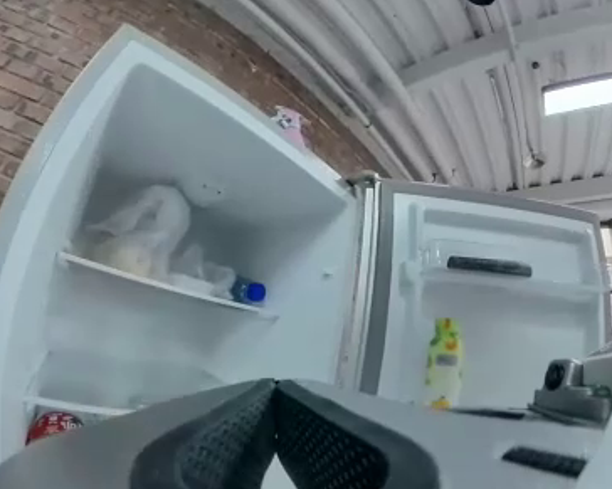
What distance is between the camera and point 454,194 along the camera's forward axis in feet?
1.37

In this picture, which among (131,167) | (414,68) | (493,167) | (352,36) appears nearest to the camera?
(131,167)

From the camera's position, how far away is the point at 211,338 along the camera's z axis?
2.110ft

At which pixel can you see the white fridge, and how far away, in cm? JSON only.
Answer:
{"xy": [162, 273], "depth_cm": 45.0}

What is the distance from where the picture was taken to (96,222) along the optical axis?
0.46 meters

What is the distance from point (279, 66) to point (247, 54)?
221mm

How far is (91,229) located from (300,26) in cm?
127.3

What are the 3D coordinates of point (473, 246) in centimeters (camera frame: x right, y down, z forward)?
(25.7, 0.0, 36.0)

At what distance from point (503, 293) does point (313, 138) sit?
125.9 cm

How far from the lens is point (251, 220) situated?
1.981ft

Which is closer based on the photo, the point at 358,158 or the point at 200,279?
the point at 200,279

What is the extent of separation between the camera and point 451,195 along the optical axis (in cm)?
41.8

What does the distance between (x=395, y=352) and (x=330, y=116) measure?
1539 mm

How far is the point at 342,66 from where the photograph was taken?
1245 millimetres

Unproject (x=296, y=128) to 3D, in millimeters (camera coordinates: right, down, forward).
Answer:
(-18, -268, 562)

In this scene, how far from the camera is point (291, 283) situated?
51.3 centimetres

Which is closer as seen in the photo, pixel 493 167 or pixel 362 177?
pixel 362 177

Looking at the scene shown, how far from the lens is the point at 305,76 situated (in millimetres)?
1343
